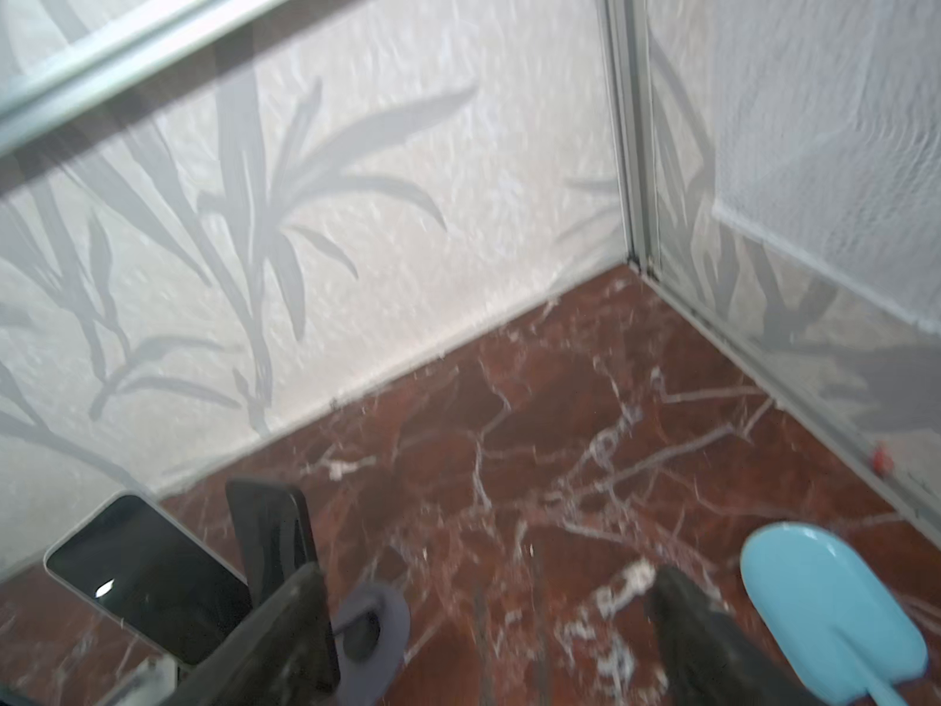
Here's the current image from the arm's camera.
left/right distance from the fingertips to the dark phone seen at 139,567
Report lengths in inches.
Left 11.1 in
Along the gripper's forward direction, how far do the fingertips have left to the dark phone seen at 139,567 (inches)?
~5.9 in
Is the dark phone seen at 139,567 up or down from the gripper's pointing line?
Down
